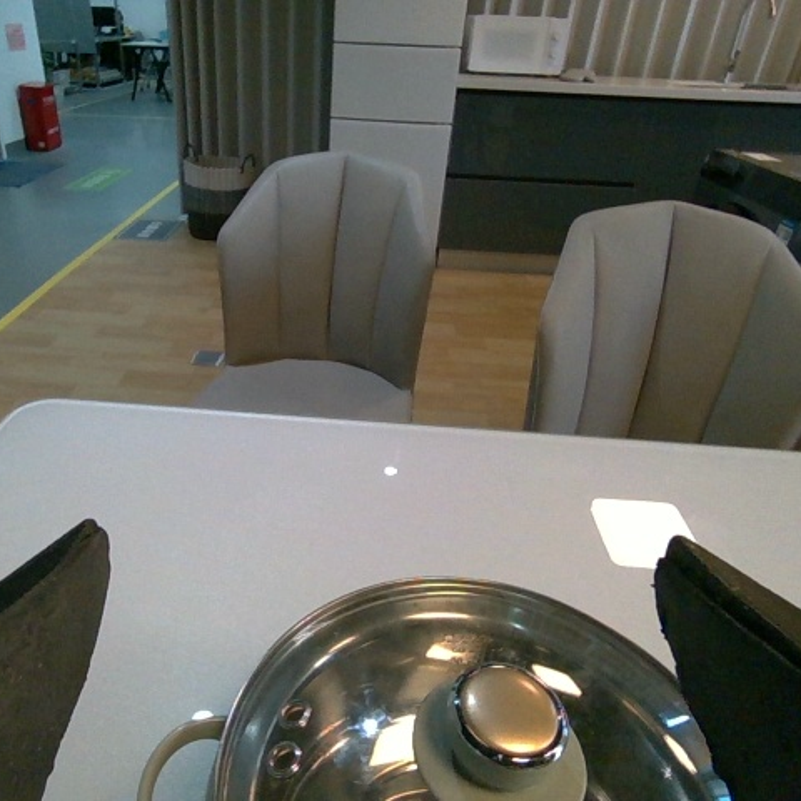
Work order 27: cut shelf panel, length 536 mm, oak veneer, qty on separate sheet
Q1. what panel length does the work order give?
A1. The work order gives a panel length of 536 mm.

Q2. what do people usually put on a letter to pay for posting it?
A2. A postage stamp

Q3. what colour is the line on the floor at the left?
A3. The floor line is yellow.

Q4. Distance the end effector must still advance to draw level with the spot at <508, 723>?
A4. 8.2 cm.

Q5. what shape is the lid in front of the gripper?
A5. The lid is round.

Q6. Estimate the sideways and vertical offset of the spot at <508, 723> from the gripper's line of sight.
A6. 6.3 cm right / 16.1 cm down.

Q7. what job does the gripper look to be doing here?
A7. Handling a lidded pot

